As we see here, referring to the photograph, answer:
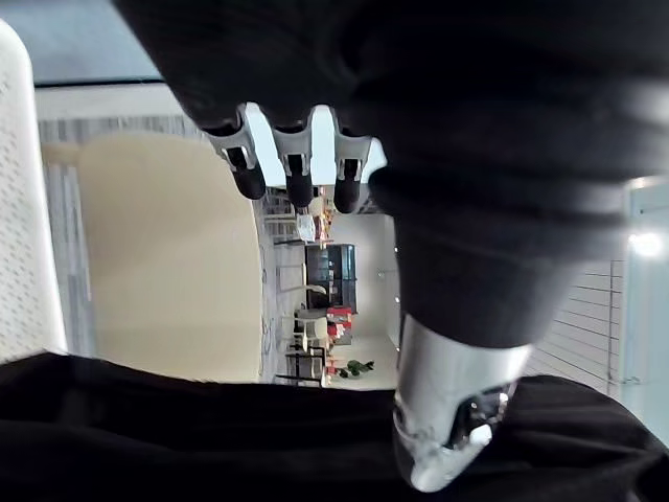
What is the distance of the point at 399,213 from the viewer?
6.4cm

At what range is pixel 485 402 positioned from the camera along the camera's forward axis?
0.085m

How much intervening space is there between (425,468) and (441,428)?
0.144 ft

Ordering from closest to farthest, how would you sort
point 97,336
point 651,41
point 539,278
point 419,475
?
point 651,41
point 539,278
point 419,475
point 97,336

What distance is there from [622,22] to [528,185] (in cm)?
2.2

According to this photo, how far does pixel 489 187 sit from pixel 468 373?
5.0 cm

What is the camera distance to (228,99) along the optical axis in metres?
0.066

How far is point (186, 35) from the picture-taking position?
1.97 inches

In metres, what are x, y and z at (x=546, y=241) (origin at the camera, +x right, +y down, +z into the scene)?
(0.035, -0.003, 0.054)

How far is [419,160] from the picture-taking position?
58mm

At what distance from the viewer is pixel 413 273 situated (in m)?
0.071

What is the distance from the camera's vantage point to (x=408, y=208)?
6.2 cm

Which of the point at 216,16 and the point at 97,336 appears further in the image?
the point at 97,336

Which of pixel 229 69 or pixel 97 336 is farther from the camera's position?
pixel 97 336

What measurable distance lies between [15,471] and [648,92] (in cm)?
31.7

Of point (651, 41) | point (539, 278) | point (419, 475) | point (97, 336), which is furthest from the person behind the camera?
point (97, 336)

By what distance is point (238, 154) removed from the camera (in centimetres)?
13.6

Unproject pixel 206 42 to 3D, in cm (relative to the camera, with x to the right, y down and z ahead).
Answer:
(-2.1, -3.5, 5.1)

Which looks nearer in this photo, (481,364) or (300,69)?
(300,69)

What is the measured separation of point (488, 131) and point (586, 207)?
0.021 metres

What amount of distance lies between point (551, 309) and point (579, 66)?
4.8 centimetres

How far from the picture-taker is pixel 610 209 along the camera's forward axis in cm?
5.2

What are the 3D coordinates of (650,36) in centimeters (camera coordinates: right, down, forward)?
(3.7, -2.7, 3.7)
